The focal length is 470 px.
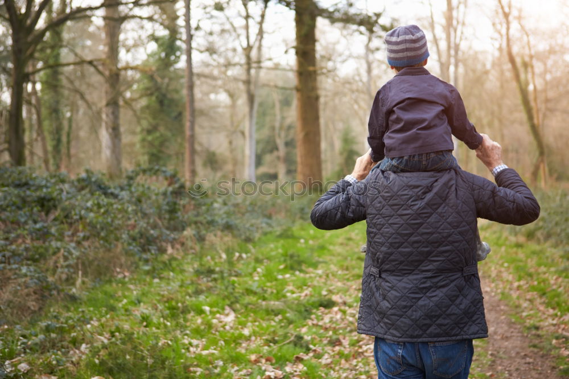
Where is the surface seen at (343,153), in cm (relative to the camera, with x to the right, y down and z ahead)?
(352, -214, 2780)

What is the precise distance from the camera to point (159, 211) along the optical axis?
9.25 metres

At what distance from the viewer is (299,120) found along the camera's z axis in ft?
52.2

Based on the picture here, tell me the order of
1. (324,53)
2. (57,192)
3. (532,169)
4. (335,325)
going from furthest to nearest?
1. (324,53)
2. (532,169)
3. (57,192)
4. (335,325)

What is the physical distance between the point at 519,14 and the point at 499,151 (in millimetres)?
18680

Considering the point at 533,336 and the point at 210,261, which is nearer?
the point at 533,336

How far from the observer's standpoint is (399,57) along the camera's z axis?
2.12 meters

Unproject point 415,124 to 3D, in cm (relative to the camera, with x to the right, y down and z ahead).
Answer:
(56, -28, 201)

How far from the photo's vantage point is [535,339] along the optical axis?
17.6 feet

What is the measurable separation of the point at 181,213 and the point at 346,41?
891 inches

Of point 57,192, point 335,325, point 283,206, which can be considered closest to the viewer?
point 335,325

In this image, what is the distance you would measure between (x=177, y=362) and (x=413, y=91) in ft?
11.9

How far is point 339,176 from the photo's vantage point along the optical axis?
22.5 m

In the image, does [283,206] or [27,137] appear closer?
[283,206]

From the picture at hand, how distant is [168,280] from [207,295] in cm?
101

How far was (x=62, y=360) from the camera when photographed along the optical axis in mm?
4383

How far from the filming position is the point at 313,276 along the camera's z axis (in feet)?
25.8

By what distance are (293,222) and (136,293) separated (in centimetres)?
625

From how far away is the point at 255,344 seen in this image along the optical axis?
529 centimetres

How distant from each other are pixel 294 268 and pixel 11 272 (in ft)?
13.8

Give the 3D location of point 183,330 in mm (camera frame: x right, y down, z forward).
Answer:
(-1156, 1619, 5379)

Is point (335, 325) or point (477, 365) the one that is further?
point (335, 325)

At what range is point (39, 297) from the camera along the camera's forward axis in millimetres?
5902
